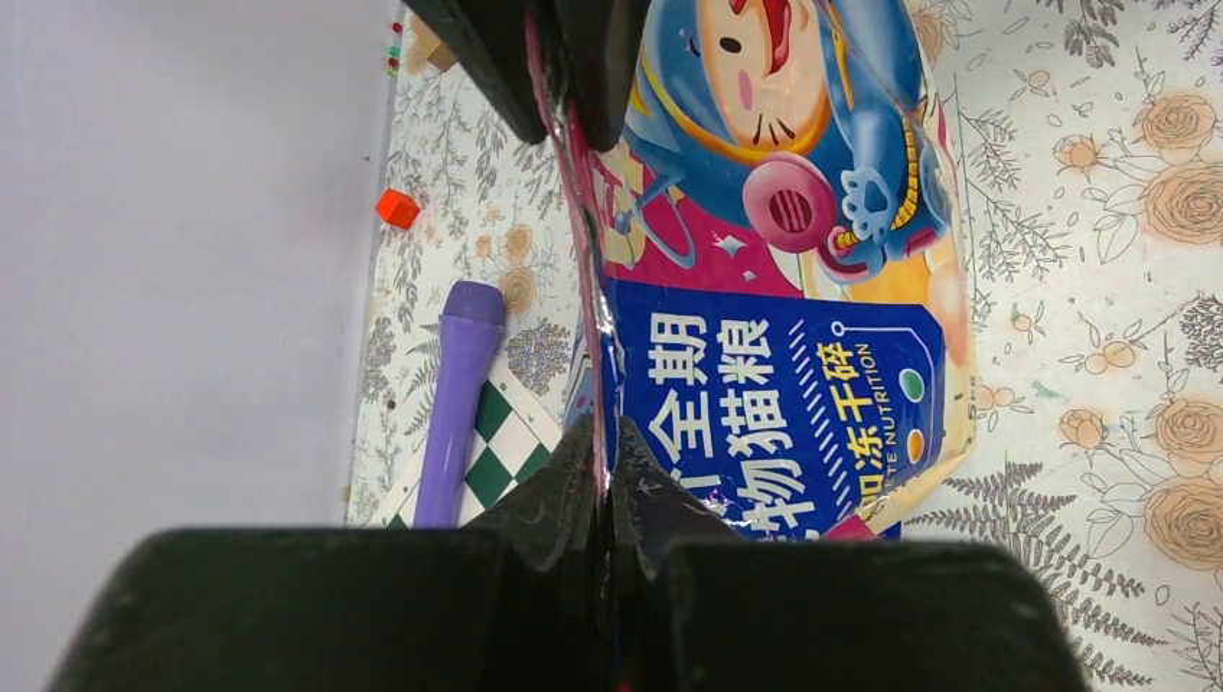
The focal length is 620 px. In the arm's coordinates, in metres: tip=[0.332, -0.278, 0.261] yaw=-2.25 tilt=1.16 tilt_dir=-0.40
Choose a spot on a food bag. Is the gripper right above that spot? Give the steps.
Food bag: pixel (779, 325)
Going straight down, the gripper lands at: (840, 462)
Gap right in the image ≈ 0.026 m, ignoring height (the point only appears left of the landing spot because of the viewpoint)
Gap up in the image ≈ 0.034 m
Image right, in the arm's axes = (cos(yaw), sin(yaw)) = (cos(-2.25), sin(-2.25)) = (-0.628, -0.778)
Image up, in the arm's axes = (-sin(yaw), cos(yaw)) = (0.778, -0.628)
Move = gap right · image right + gap up · image up = 0.026 · (-0.628, -0.778) + 0.034 · (0.778, -0.628) = (0.010, -0.042) m
Goal = tip + move = (0.332, -0.278) + (0.010, -0.042) = (0.342, -0.320) m
Distance to move = √(0.010² + (-0.042)²) = 0.043 m
Lined up (within 0.02 m)? 0.043 ≥ 0.02, so no
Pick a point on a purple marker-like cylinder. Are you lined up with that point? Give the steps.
Purple marker-like cylinder: pixel (473, 313)
Going straight down, the gripper lands at: (840, 462)
Gap right in the image ≈ -0.248 m
Gap up in the image ≈ 0.112 m
Image right, in the arm's axes = (cos(yaw), sin(yaw)) = (cos(-2.25), sin(-2.25)) = (-0.628, -0.778)
Image up, in the arm's axes = (-sin(yaw), cos(yaw)) = (0.778, -0.628)
Move = gap right · image right + gap up · image up = -0.248 · (-0.628, -0.778) + 0.112 · (0.778, -0.628) = (0.243, 0.123) m
Goal = tip + move = (0.332, -0.278) + (0.243, 0.123) = (0.575, -0.155) m
Distance to move = √(0.243² + 0.123²) = 0.272 m
Lined up (within 0.02 m)? 0.272 ≥ 0.02, so no
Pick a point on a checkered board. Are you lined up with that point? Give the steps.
Checkered board: pixel (515, 436)
Going straight down, the gripper lands at: (840, 462)
Gap right in the image ≈ -0.239 m
Gap up in the image ≈ 0.023 m
Image right, in the arm's axes = (cos(yaw), sin(yaw)) = (cos(-2.25), sin(-2.25)) = (-0.628, -0.778)
Image up, in the arm's axes = (-sin(yaw), cos(yaw)) = (0.778, -0.628)
Move = gap right · image right + gap up · image up = -0.239 · (-0.628, -0.778) + 0.023 · (0.778, -0.628) = (0.168, 0.171) m
Goal = tip + move = (0.332, -0.278) + (0.168, 0.171) = (0.500, -0.107) m
Distance to move = √(0.168² + 0.171²) = 0.240 m
Lined up (within 0.02 m)? 0.240 ≥ 0.02, so no
